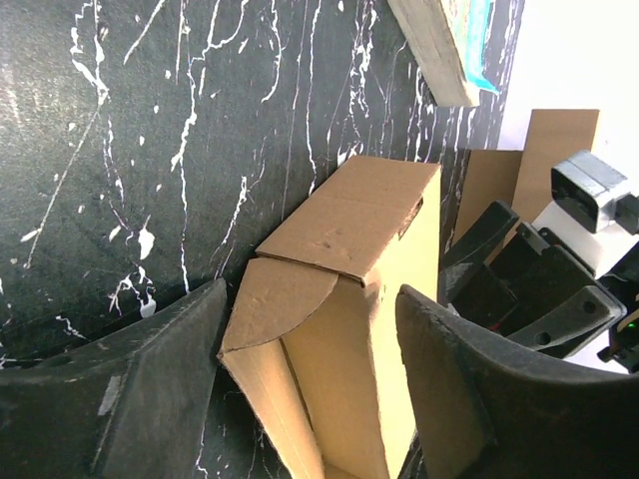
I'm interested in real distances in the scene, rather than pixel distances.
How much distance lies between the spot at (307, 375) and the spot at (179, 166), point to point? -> 12.5 centimetres
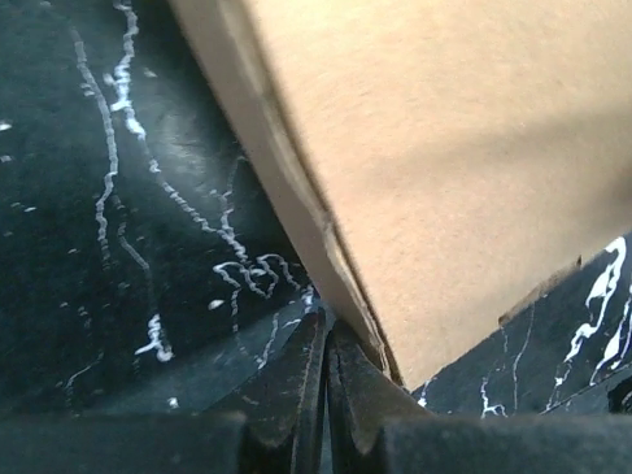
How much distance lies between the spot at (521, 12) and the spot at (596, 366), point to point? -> 26.0 centimetres
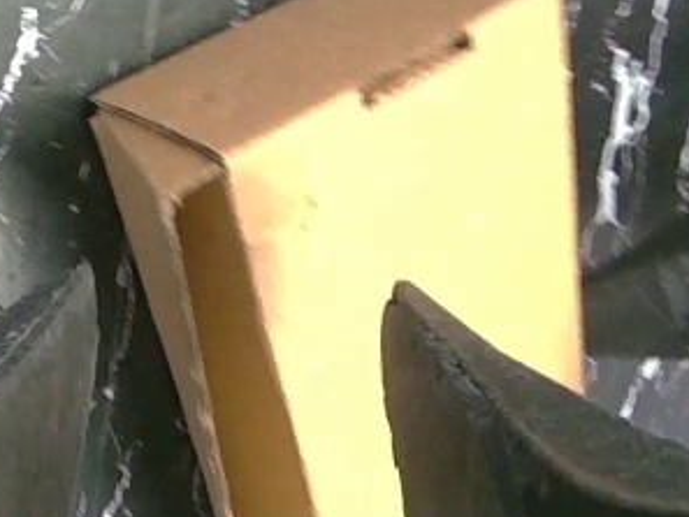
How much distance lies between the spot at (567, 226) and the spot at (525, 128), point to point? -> 3.5 centimetres
